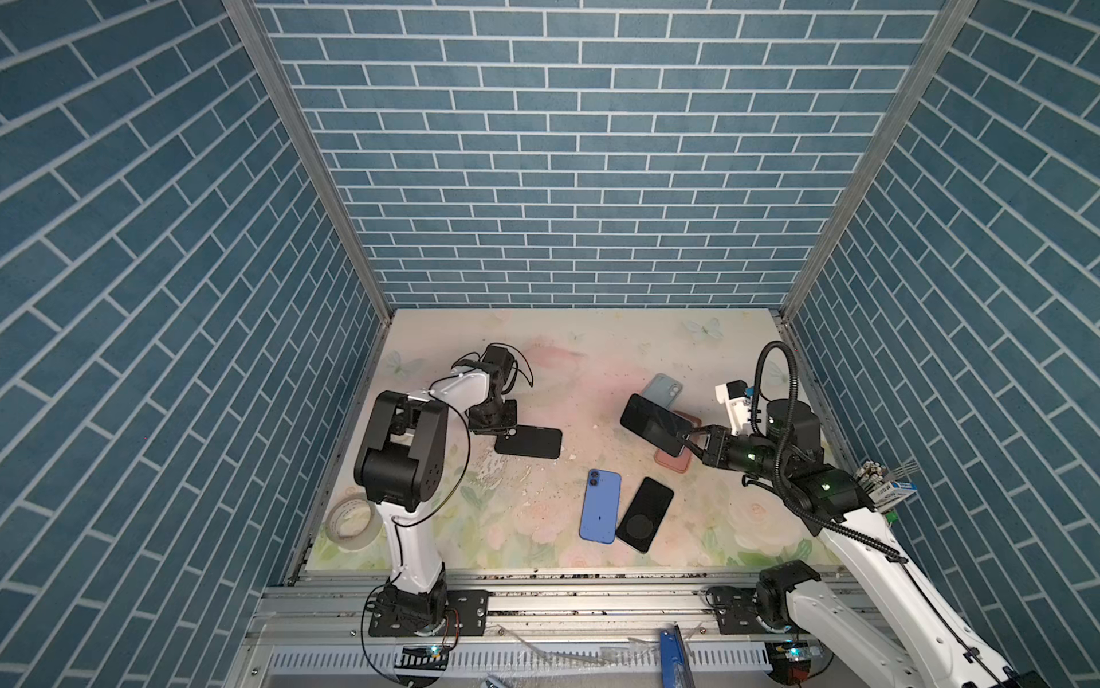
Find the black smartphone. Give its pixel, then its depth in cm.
(648, 508), 86.8 cm
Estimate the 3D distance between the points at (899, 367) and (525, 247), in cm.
87.6
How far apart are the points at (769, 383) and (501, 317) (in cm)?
75.3
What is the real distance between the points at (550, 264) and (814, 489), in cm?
80.9
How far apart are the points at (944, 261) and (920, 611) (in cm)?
61.1
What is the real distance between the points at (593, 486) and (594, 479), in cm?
1.9
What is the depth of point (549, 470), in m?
0.93
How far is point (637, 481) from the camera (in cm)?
91.5
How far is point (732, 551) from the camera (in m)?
0.83
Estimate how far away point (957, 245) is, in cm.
72.4
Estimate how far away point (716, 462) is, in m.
0.65
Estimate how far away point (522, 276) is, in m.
1.17
